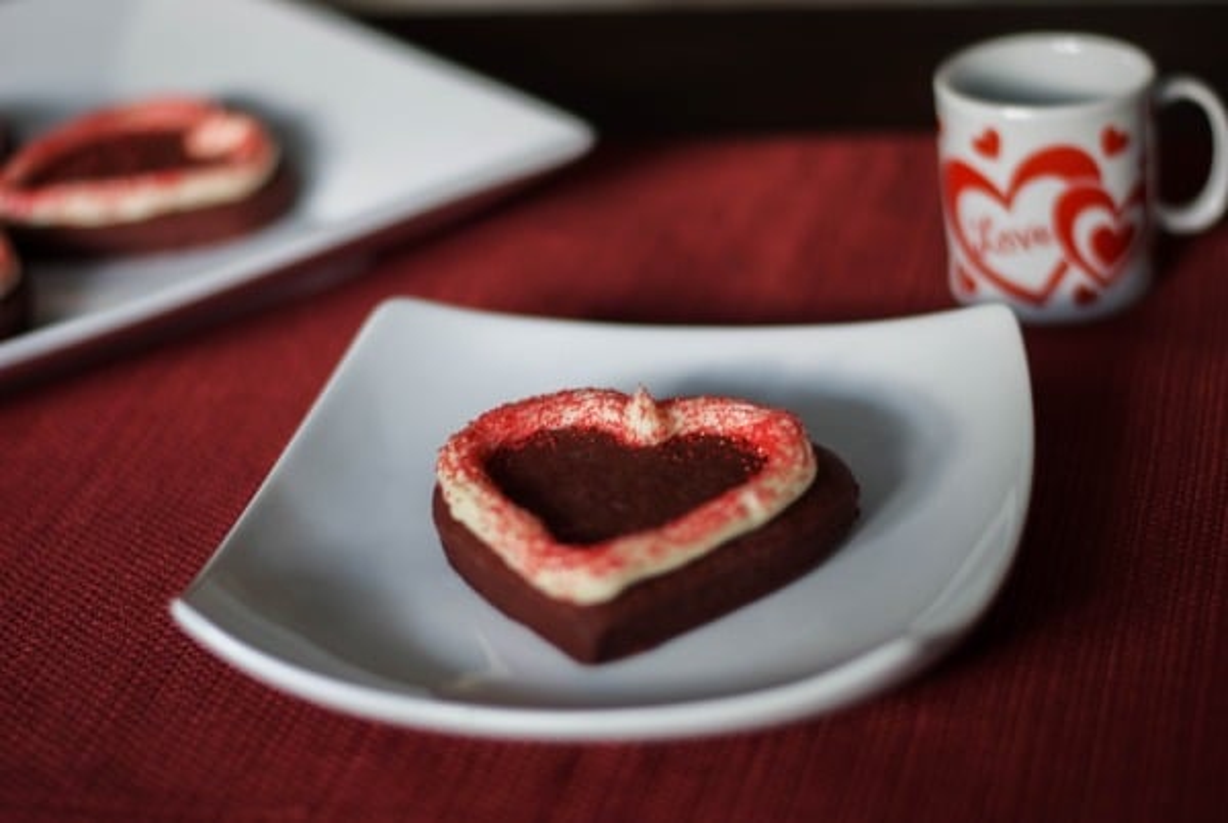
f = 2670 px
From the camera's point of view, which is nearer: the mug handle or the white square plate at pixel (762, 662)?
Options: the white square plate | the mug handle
the white square plate
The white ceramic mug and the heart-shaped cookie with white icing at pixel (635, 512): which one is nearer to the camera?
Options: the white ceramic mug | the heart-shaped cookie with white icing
the heart-shaped cookie with white icing
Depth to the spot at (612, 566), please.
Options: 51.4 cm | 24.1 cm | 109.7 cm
51.4 cm
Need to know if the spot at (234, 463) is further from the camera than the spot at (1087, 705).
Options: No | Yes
Yes
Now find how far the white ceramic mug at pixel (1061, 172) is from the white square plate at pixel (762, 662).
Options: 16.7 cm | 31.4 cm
16.7 cm
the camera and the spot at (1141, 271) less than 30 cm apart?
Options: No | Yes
No
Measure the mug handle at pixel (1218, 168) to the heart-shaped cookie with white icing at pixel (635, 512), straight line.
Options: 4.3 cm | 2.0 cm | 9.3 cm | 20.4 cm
20.4 cm
